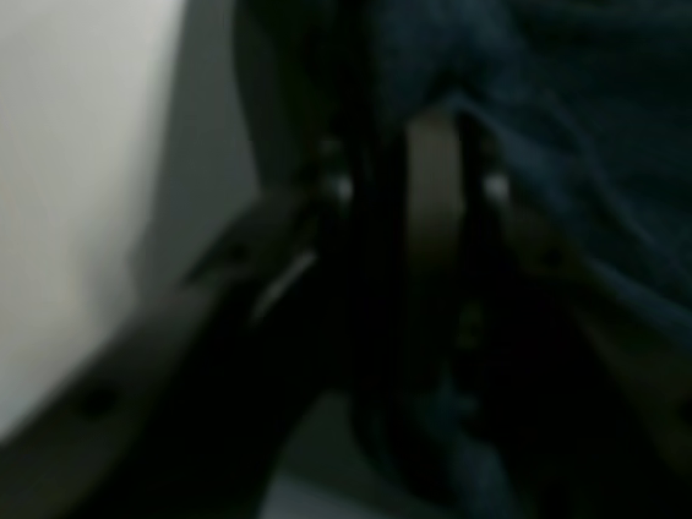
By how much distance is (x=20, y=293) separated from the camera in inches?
5.07

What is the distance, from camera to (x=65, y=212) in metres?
0.130

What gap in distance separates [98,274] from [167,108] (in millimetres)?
35

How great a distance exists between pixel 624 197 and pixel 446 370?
0.257 feet

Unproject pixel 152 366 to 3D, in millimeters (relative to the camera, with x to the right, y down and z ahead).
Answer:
(-19, 10, 69)

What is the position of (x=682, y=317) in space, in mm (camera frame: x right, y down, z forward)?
(83, 14, 160)

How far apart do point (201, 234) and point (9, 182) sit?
36 mm

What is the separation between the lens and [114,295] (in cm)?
13.4

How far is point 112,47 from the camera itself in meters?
0.129

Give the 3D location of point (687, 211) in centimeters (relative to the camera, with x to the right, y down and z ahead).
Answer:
(8.9, -1.3, 16.6)

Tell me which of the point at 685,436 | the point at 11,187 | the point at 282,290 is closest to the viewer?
the point at 685,436

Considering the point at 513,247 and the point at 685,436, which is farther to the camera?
the point at 513,247

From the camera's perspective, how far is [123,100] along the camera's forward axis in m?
0.131

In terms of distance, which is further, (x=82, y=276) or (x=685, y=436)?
(x=82, y=276)

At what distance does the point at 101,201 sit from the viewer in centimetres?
13.1

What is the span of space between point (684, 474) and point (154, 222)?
106mm

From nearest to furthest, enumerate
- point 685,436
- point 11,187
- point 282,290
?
point 685,436, point 282,290, point 11,187

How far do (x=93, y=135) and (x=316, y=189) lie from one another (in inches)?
2.23

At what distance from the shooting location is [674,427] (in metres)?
0.060

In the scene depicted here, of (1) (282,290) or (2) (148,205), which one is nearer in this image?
(1) (282,290)

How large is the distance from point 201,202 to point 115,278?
2.2 cm

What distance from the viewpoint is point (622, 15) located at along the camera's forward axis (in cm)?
15.4

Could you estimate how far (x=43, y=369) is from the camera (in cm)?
13.1
